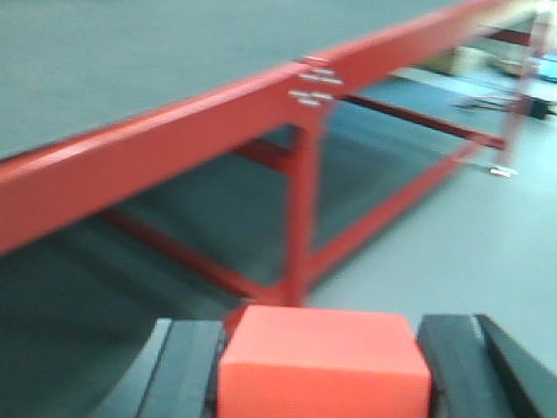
> Which is the more distant of the bright red magnetic block seen at [323, 411] and the surface at [181, 269]?
The surface at [181, 269].
> What's the depth of the surface at [401, 213] in this frame? Roughly is fine. Say it as you would aloud.
Eighty-two inches.
> Which object, the surface at [262, 349] or the surface at [149, 60], has more distance to the camera?
The surface at [149, 60].
